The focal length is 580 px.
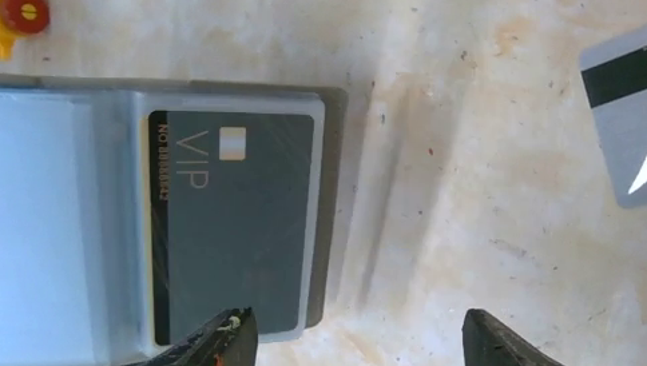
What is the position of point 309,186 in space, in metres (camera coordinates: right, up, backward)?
(-0.005, -0.002, -0.209)

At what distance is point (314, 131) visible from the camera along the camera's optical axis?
20.4cm

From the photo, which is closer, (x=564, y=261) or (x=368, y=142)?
(x=564, y=261)

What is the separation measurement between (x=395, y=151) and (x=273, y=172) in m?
0.061

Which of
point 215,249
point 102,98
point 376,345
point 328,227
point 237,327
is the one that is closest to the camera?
point 237,327

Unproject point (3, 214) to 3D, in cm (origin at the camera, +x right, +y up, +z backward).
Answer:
(-9.5, -1.0, -17.9)

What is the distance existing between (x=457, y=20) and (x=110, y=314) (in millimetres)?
161

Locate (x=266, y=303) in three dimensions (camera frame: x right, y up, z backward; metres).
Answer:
(-0.021, -0.045, -0.216)

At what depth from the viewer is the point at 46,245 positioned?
184mm

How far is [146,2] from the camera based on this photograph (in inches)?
13.39

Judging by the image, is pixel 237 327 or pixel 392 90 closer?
pixel 237 327

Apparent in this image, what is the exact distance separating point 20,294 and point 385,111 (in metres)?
0.148

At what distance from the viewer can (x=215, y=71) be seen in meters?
0.307

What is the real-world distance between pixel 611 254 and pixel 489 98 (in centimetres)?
7.0

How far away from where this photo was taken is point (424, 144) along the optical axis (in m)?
0.230

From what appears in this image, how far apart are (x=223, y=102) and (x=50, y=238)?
0.223 ft

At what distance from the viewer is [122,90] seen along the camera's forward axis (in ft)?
0.587

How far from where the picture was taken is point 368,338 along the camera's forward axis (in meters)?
0.255

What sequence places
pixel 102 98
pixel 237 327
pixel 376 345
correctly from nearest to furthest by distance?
pixel 237 327, pixel 102 98, pixel 376 345

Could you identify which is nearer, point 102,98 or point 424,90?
point 102,98

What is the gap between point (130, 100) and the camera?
0.180 metres

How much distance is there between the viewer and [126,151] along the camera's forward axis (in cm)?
18.4

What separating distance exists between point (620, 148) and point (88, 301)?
7.09 inches
